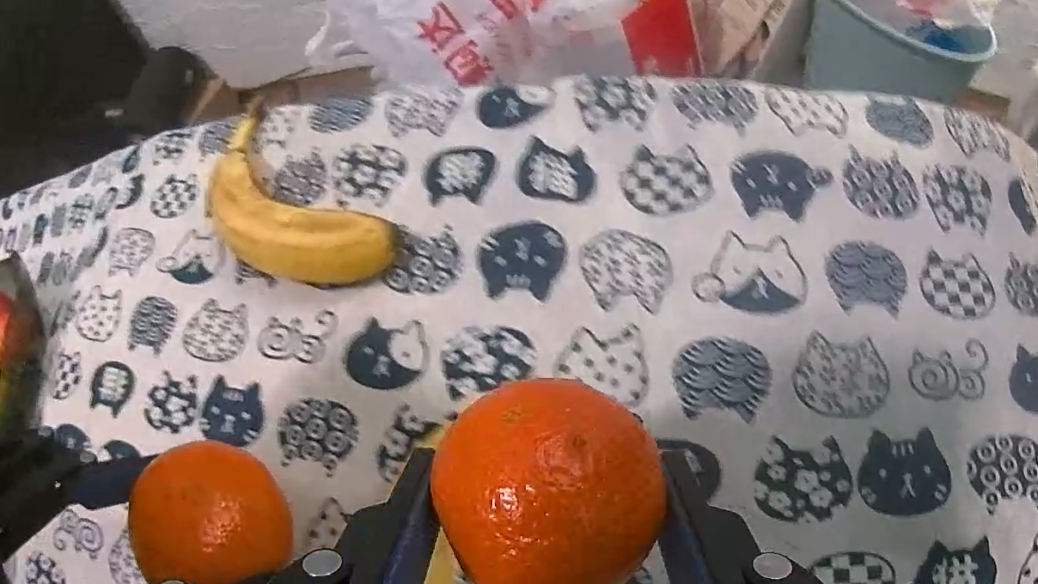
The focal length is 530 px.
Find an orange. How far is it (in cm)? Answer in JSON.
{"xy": [546, 480], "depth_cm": 8.8}
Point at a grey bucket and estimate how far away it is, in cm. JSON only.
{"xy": [851, 50], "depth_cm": 45.5}
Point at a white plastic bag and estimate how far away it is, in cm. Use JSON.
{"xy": [441, 15], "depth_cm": 56.3}
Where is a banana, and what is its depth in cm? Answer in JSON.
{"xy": [298, 243], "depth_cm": 22.1}
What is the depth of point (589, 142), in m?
0.24
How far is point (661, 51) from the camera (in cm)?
51.6
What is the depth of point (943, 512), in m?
0.16
